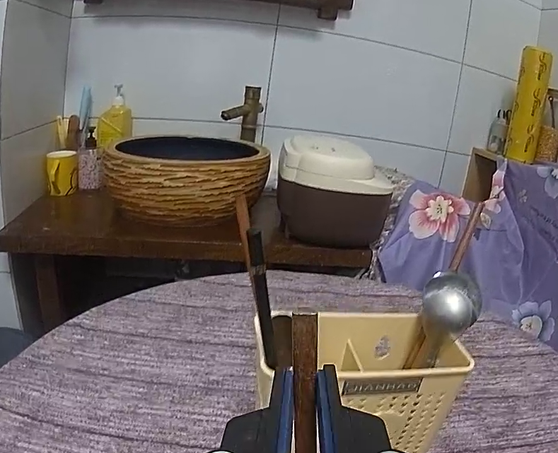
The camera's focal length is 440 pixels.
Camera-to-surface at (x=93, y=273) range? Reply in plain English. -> 1.066 m, roughly.
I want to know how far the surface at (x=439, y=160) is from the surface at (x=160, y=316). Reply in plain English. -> ~1.087 m
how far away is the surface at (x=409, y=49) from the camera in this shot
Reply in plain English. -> It's about 1.200 m away.
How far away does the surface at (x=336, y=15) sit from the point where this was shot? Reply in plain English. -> It's about 1.119 m away.
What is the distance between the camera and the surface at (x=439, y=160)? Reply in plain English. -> Depth: 1.333 m.
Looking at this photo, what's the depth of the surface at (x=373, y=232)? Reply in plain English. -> It's roughly 0.872 m from the lens.
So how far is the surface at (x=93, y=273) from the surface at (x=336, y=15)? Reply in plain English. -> It comes to 0.963 m.
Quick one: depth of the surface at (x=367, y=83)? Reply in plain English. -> I'd estimate 1.223 m.
